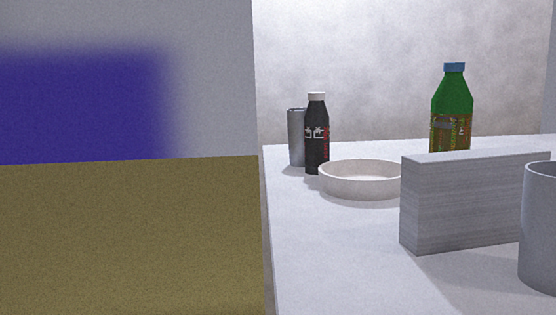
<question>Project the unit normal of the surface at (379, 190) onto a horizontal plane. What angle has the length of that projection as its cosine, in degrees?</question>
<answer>9 deg</answer>
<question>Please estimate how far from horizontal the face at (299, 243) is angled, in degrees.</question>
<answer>0 deg</answer>
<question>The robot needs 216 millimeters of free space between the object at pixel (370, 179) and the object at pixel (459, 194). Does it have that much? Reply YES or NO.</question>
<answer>NO</answer>
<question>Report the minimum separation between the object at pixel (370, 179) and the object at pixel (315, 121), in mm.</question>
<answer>31 millimeters</answer>
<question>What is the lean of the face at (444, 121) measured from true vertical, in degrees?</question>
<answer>0 deg</answer>
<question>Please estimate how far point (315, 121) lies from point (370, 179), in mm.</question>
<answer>172 millimeters</answer>
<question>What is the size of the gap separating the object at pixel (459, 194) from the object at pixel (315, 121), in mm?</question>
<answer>291 millimeters</answer>
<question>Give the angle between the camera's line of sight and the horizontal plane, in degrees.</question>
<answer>13 deg</answer>
